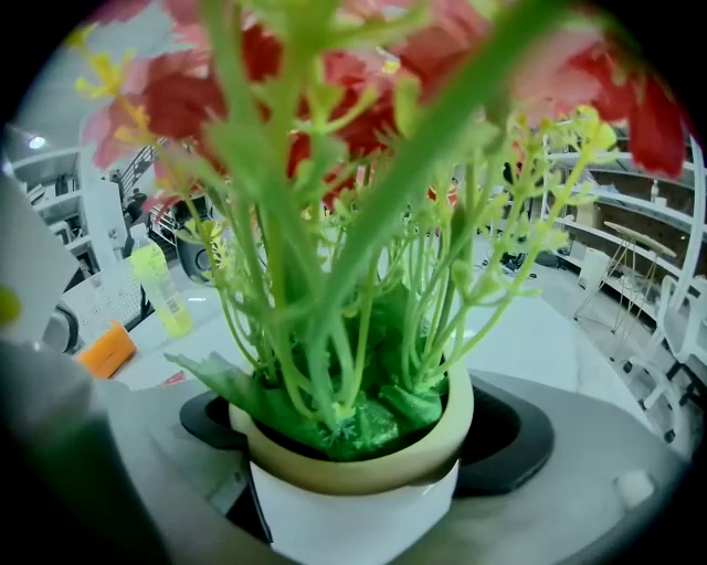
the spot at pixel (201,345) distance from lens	8 in
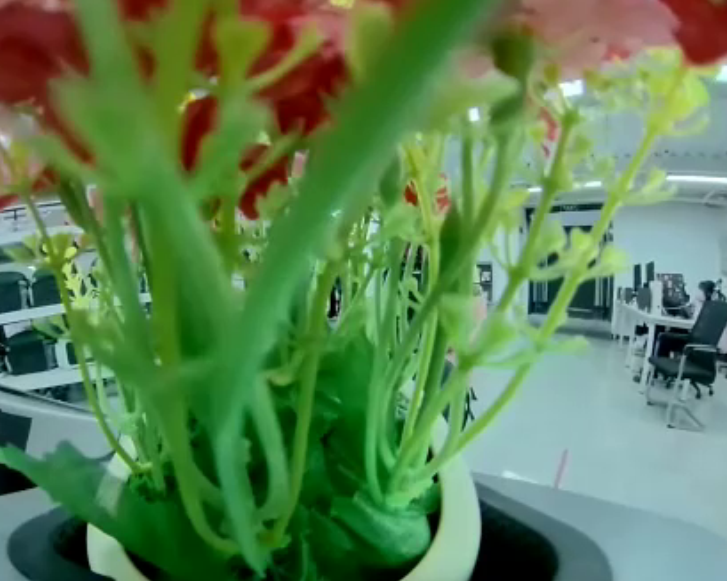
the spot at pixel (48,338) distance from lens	33 in
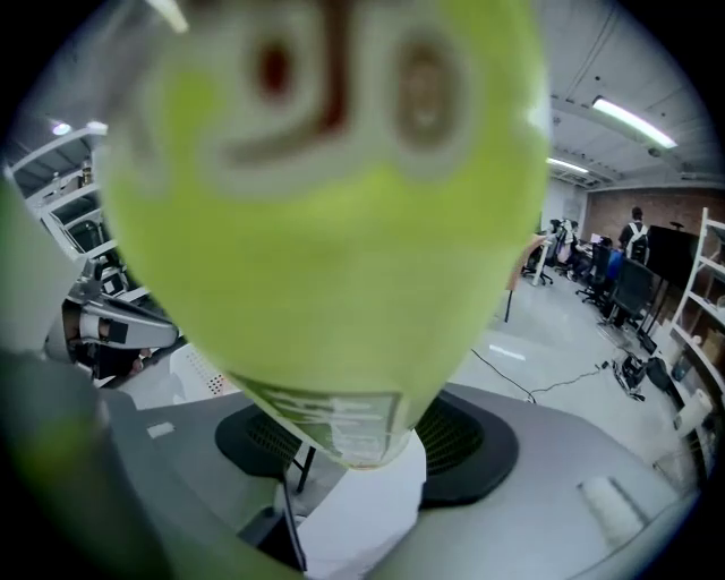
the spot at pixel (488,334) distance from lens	49 in
